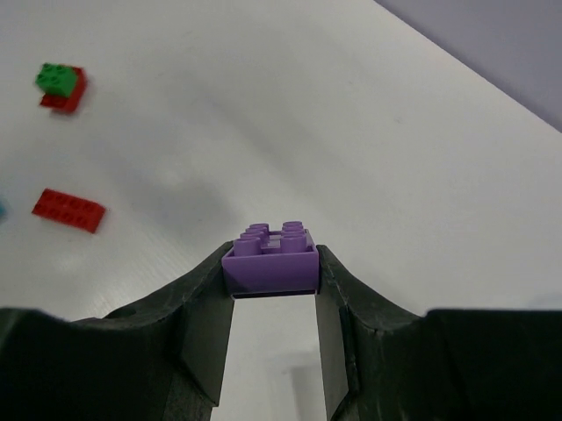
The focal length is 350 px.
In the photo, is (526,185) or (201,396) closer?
(201,396)

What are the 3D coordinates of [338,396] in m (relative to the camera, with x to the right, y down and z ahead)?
(0.011, 0.042, 0.076)

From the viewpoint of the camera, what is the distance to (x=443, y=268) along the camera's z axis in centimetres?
38.0

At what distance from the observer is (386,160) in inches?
16.71

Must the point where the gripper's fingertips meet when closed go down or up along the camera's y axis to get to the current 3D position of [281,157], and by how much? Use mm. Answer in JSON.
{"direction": "up", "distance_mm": 81}

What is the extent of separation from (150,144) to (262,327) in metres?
0.252

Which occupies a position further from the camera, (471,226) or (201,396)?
(471,226)

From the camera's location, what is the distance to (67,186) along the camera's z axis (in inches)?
15.39

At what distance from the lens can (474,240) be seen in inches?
15.48

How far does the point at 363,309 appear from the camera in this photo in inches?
3.07

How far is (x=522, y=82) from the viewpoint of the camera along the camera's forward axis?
44.8cm

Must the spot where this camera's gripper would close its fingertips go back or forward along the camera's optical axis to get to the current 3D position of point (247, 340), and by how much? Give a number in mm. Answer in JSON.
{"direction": "forward", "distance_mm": 196}

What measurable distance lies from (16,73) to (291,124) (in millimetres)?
362

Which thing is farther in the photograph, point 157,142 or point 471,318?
point 157,142

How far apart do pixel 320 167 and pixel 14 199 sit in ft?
1.148

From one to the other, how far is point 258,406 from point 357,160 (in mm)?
289

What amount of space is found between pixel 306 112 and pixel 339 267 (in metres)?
0.359

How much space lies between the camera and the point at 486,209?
0.408 meters

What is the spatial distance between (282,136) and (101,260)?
0.249 metres

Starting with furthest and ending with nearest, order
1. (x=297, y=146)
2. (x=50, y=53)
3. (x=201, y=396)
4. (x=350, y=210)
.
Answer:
1. (x=50, y=53)
2. (x=297, y=146)
3. (x=350, y=210)
4. (x=201, y=396)

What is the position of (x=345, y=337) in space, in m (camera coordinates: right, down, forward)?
(0.011, 0.025, 0.065)

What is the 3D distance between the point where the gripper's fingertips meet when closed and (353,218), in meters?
0.259

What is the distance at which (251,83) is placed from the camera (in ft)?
1.488

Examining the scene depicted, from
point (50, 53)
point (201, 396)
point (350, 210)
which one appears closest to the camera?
point (201, 396)

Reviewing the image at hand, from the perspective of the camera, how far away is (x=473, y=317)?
0.033m

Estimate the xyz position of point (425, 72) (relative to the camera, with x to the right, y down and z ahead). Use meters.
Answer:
(0.191, -0.190, 0.475)

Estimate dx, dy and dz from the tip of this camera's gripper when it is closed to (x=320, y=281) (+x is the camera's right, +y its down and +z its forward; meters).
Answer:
(0.016, 0.006, -0.034)
